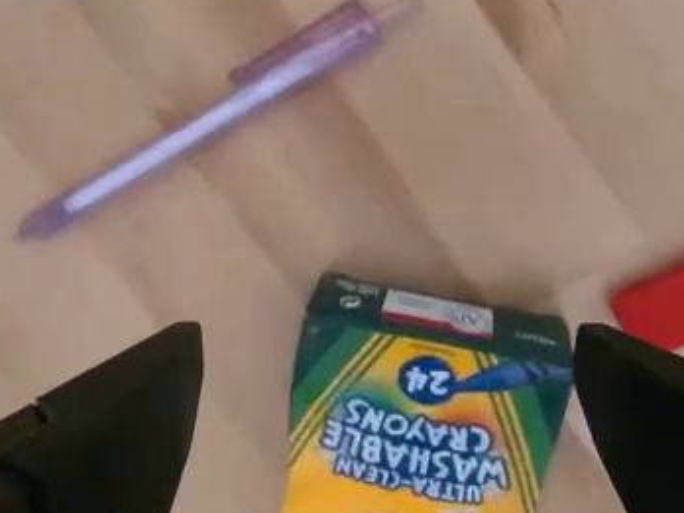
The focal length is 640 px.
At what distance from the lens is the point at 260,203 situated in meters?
0.184

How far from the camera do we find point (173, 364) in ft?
0.300

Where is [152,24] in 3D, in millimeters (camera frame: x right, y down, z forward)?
(-53, -65, 174)

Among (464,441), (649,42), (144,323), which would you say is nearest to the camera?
(649,42)

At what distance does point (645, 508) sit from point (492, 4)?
0.119 meters

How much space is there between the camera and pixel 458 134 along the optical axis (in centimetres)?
16.8

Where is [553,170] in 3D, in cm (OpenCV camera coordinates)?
(5.5, -2.3, 16.7)

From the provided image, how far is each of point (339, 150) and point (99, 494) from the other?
121mm

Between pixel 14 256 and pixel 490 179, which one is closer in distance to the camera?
pixel 490 179

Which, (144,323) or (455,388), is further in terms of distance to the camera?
(144,323)

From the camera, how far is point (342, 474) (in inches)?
7.25

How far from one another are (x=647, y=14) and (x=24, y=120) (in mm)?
175

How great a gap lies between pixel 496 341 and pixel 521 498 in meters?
0.046

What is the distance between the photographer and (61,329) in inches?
8.32

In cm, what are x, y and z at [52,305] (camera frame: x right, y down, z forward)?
(-9.6, 1.6, 20.9)

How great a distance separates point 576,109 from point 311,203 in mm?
75

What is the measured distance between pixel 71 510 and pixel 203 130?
131mm

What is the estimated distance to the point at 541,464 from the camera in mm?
172

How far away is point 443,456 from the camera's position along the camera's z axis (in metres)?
0.177

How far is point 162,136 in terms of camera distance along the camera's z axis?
18.3 cm

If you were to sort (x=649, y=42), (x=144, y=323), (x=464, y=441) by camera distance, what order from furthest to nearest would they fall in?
1. (x=144, y=323)
2. (x=464, y=441)
3. (x=649, y=42)

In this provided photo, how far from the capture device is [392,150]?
17.3 centimetres
